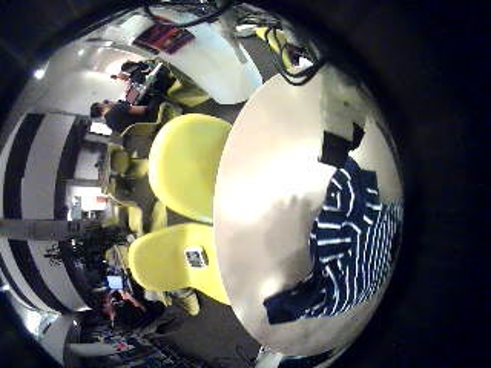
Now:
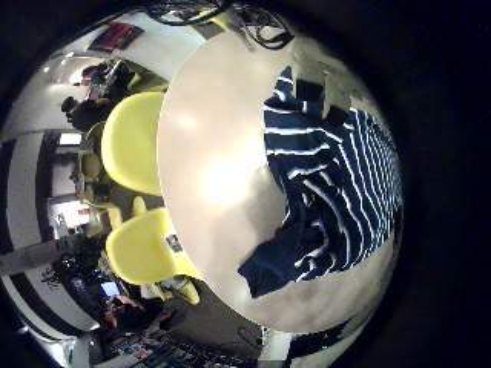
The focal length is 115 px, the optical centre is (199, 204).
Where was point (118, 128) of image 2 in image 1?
[169, 148]
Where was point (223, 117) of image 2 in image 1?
[282, 184]
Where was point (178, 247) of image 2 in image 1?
[197, 263]
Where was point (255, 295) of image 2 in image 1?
[272, 323]
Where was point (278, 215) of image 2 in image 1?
[302, 268]
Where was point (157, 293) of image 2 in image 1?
[162, 299]
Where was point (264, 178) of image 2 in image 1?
[300, 244]
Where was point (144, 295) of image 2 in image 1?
[148, 296]
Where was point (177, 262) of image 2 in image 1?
[192, 276]
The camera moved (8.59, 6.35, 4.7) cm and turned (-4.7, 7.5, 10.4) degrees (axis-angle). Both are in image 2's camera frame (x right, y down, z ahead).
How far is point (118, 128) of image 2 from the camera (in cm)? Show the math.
In image 1: (169, 148)
Lens distortion: too large to triangulate
Estimated depth ~ 29.7 cm
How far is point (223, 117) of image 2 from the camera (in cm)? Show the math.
In image 1: (282, 184)
Lens distortion: too large to triangulate
Estimated depth ~ 16.0 cm
